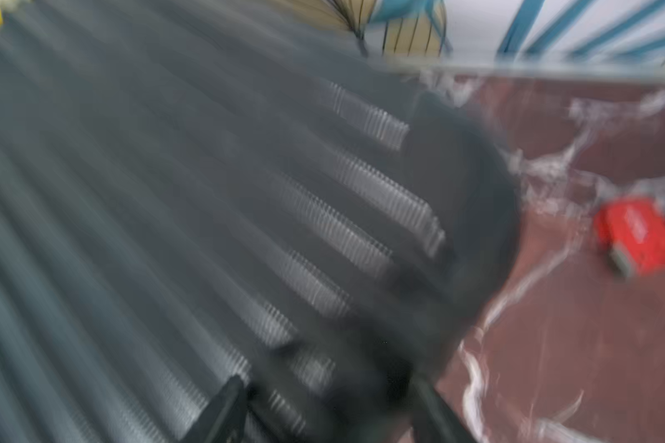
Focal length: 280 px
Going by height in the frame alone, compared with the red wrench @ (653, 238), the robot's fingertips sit lower.
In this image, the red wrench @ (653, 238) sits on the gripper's right.
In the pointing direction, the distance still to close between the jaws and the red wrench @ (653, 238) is 14.9 centimetres.
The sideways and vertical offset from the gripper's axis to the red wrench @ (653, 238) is 27.5 centimetres to the right and 2.4 centimetres down.
